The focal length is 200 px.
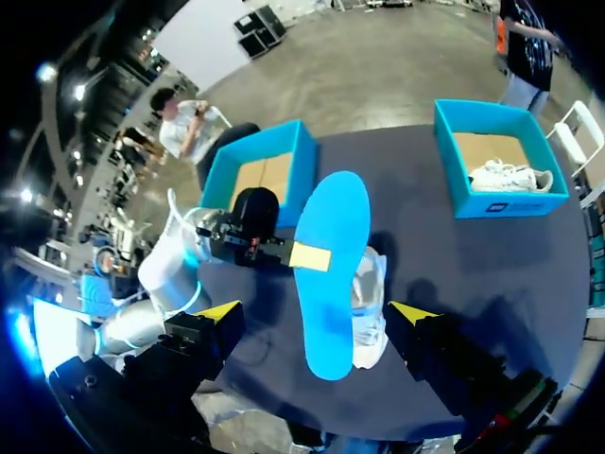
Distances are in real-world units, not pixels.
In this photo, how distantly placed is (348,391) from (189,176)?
328.5 cm

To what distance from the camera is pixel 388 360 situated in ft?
1.281

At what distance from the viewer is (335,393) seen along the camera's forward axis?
406 millimetres

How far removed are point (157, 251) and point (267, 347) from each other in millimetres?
425

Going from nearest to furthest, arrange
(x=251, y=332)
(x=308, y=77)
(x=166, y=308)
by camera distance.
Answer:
(x=166, y=308), (x=251, y=332), (x=308, y=77)

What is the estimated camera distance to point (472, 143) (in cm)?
43.3

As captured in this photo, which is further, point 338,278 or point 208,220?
point 208,220

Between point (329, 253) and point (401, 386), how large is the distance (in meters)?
0.439

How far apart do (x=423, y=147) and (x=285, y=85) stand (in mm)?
2751

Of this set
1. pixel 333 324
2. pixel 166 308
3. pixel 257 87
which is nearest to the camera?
pixel 333 324

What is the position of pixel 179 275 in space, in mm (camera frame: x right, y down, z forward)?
(-226, 71, 268)

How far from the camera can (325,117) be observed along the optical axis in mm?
1769

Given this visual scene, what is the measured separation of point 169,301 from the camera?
25.5 cm

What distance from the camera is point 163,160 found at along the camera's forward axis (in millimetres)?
3548

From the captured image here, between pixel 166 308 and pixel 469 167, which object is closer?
pixel 166 308

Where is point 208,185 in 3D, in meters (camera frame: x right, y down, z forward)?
(-0.388, -0.169, 0.633)

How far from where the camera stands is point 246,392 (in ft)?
1.627

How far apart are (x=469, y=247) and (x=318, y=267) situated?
425 millimetres

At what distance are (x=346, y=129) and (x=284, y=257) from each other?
5.711 feet

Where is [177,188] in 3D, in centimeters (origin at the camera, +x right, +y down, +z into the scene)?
(-230.5, -73.1, 267.4)

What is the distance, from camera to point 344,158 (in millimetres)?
603

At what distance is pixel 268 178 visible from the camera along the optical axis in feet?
2.276

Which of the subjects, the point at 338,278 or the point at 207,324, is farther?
the point at 338,278
